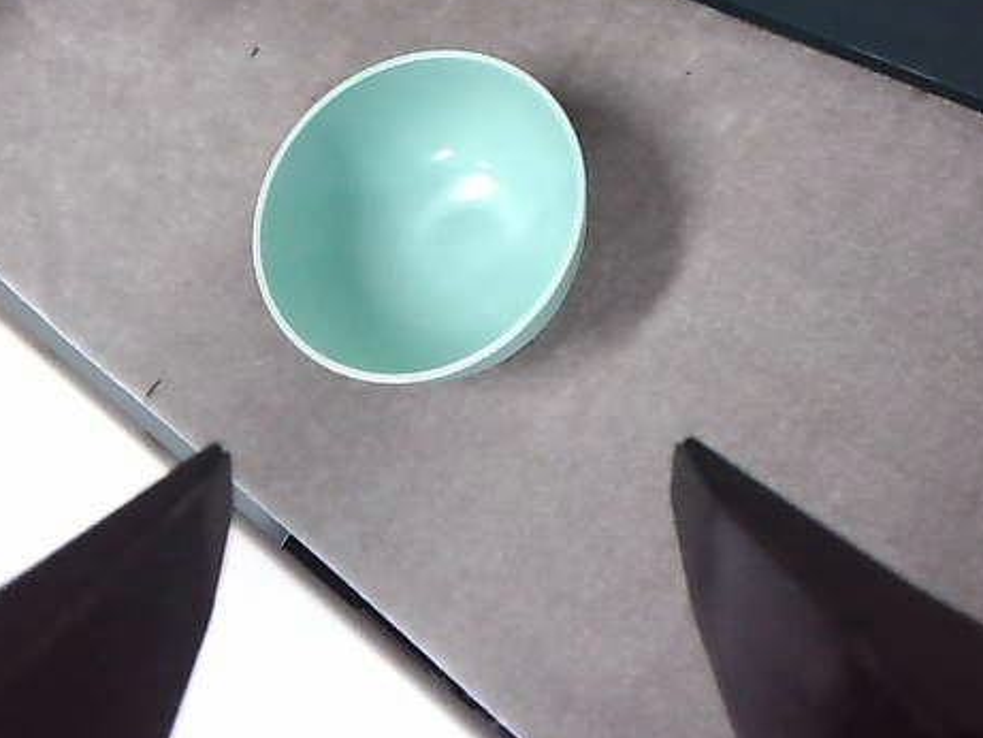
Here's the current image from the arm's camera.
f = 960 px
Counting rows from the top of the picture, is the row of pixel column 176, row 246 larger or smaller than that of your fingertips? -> smaller
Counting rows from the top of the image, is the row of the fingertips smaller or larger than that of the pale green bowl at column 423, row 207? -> larger
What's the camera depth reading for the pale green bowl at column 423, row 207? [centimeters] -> 37.9 centimeters
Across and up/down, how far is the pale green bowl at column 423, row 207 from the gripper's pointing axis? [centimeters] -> left 1.0 centimeters, down 5.2 centimeters
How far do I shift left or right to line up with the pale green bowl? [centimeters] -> left 1.0 centimeters
